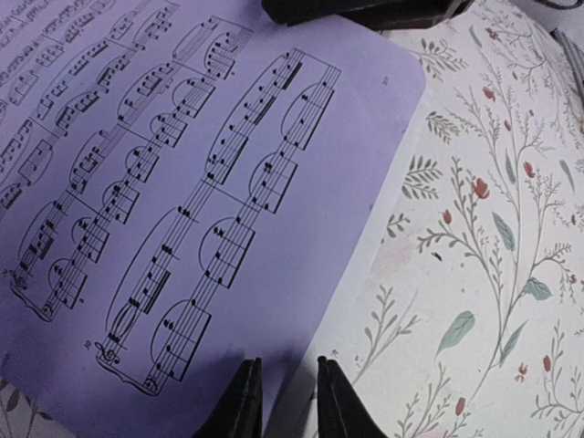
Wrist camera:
Q: For the surface at [464, 61] and the surface at [378, 281], whose distance to the camera is larger?
A: the surface at [464, 61]
Q: How far from the camera would you say the surface at [239, 89] is?
A: 126 mm
Q: Next: the surface at [315, 312] or the surface at [223, 50], which is closer to the camera?
A: the surface at [315, 312]
Q: the surface at [301, 399] vs the surface at [547, 103], which is further away
A: the surface at [547, 103]
Q: what's the real distance the surface at [301, 399] to the surface at [239, 89]
A: 125 mm
